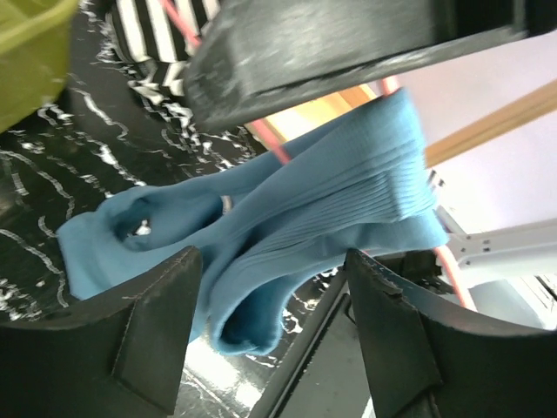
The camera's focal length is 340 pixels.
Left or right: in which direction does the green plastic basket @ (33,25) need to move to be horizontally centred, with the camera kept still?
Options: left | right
right
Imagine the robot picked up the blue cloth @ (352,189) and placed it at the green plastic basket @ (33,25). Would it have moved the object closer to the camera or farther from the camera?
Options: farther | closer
farther
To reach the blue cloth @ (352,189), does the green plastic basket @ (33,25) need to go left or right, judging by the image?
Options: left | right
right
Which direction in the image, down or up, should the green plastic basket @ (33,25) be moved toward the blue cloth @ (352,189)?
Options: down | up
down
